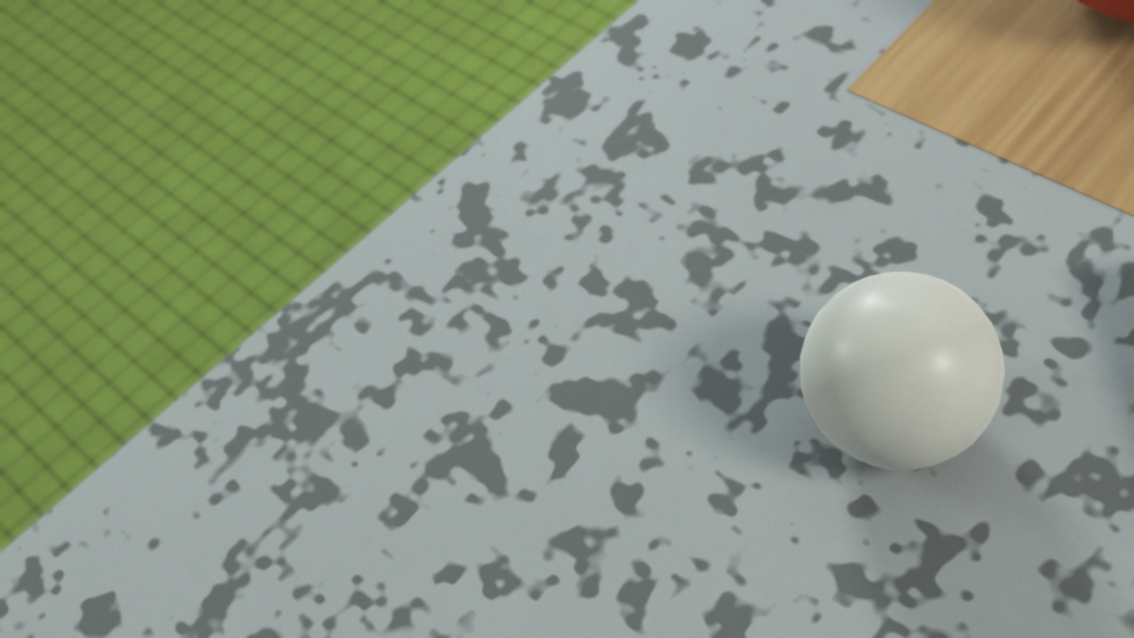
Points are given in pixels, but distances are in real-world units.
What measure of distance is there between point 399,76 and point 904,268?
5.076 feet

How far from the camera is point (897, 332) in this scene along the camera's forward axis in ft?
0.807

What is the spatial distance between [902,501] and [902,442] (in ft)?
0.079

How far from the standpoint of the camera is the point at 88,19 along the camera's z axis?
1.992 metres

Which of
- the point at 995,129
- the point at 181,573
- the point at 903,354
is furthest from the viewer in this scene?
the point at 995,129

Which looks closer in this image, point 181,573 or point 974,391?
point 974,391

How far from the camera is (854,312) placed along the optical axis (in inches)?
9.93

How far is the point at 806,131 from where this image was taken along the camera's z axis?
335mm

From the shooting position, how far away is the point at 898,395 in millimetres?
245

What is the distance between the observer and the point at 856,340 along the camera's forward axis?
0.816 feet

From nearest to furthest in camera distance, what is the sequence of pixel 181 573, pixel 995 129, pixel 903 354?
pixel 903 354
pixel 181 573
pixel 995 129

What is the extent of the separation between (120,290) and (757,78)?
1423 millimetres

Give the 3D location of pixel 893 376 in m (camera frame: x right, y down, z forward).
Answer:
(0.061, 0.011, 0.245)

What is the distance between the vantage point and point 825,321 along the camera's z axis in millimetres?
258

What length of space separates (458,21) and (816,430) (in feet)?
5.339

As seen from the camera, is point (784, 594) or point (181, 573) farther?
point (181, 573)

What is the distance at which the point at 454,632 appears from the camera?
10.56 inches

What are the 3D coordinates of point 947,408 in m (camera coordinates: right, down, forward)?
(0.071, 0.017, 0.245)

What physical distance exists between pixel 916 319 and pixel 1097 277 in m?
0.071

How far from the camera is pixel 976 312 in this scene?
25.3 cm

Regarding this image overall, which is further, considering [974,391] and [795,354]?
[795,354]

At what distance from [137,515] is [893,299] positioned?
175 mm

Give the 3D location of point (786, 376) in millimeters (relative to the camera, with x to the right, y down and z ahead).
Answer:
(49, 13, 291)
